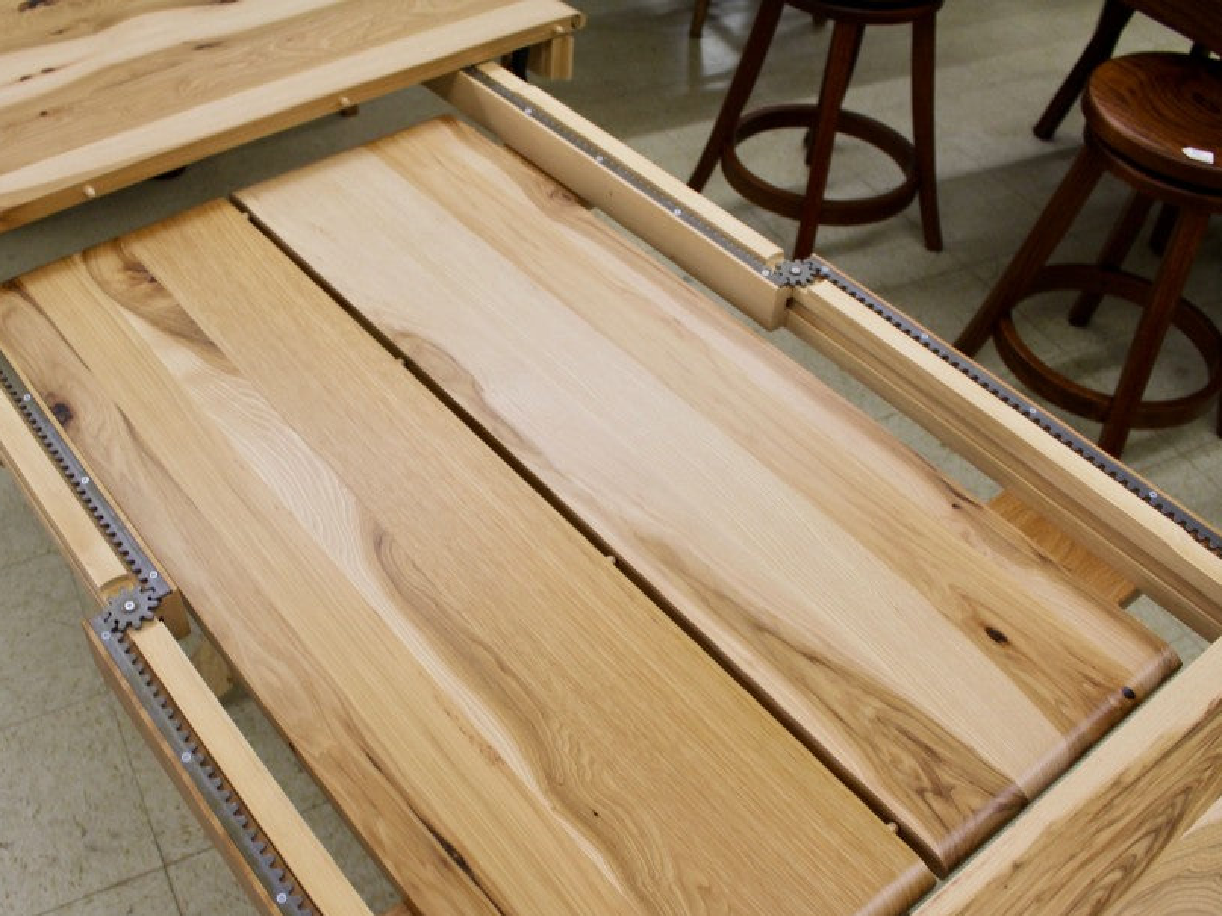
What would you say the width of the stool leg at (x=1154, y=329) is? Reply in plain English.
=> Probably around 0.04 m.
What is the true 3D distance from the stool footrest ring at (x=1087, y=394) to the stool leg at (x=1154, y=329)? Reply in plain English.
=> I'd say 0.22 m.
I need the width of the light wood plank at (x=727, y=486). Reply in plain English.
=> 0.26 m, roughly.
what's the real distance the wooden support beam at (x=1028, y=462) to the light wood plank at (x=727, y=486)
Reply in plain English.
=> roughly 0.31 m
